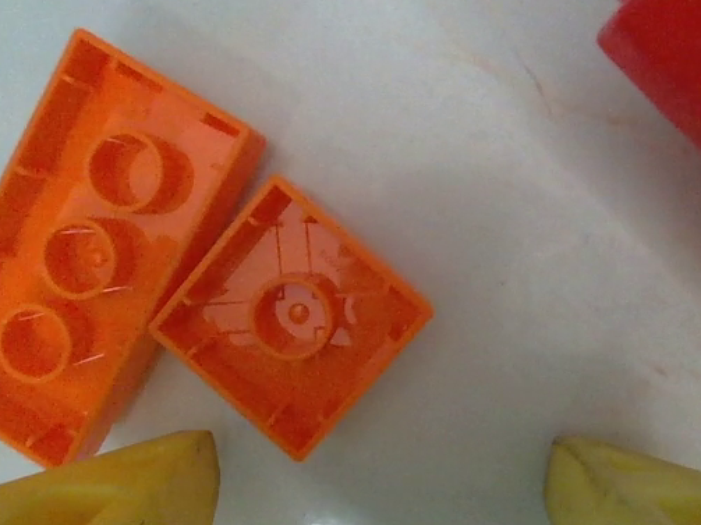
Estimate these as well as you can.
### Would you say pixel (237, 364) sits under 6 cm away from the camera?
no

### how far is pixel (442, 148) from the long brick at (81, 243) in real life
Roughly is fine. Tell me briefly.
6 cm or so.

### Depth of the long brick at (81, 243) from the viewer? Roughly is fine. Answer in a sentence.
I'd estimate 9 cm.

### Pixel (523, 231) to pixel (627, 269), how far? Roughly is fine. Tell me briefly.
Roughly 2 cm in a straight line.

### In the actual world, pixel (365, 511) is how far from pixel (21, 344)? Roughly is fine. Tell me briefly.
approx 7 cm

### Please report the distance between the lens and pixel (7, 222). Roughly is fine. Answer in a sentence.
I'd say 9 cm.

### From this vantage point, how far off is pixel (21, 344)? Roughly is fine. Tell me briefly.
10 cm.

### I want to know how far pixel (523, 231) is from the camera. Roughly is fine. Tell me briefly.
Approximately 9 cm.

